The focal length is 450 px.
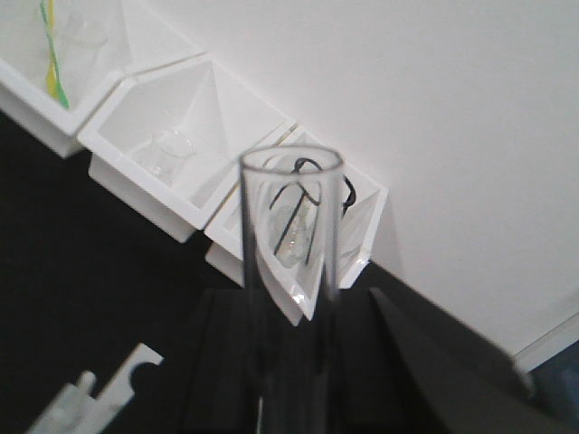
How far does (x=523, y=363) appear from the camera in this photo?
2.200 ft

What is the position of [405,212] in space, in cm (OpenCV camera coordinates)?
(16.5, 1.5, 63.5)

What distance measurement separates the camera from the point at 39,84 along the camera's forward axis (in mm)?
534

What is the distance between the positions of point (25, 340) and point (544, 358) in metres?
0.661

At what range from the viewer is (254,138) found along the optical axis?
64.3 cm

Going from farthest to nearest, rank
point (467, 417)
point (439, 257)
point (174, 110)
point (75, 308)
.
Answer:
point (439, 257), point (174, 110), point (75, 308), point (467, 417)

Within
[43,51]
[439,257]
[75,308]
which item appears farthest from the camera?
[439,257]

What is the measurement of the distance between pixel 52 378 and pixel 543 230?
1.880ft

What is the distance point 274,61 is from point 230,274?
0.948 ft

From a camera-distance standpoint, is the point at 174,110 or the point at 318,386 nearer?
the point at 318,386

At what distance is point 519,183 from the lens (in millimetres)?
571

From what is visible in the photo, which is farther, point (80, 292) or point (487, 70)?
point (487, 70)

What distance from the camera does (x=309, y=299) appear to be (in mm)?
97

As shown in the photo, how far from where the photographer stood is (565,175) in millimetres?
551

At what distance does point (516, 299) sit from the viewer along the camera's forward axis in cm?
64.3

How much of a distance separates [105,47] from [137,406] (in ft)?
2.043

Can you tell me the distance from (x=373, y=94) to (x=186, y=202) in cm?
28.0

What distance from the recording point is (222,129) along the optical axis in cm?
65.0

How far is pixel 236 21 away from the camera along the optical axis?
591 millimetres

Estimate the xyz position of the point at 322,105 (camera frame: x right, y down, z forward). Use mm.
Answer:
(45, -130, 604)

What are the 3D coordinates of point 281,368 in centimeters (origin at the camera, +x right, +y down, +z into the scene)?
(-0.2, 3.5, 9.3)

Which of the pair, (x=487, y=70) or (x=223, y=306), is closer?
(x=223, y=306)

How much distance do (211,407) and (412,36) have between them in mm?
540
